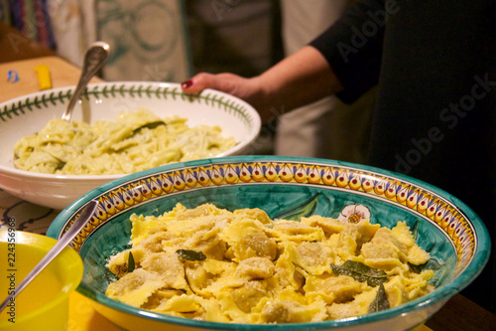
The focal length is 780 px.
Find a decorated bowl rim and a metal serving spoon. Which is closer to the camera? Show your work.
Decorated bowl rim: at (314, 325), depth ~ 54.8 cm
Metal serving spoon: at (88, 72), depth ~ 116.4 cm
Comparison: 54.8 < 116.4
Answer: decorated bowl rim
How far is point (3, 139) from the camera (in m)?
1.017
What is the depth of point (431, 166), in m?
1.035
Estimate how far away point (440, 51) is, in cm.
98.9
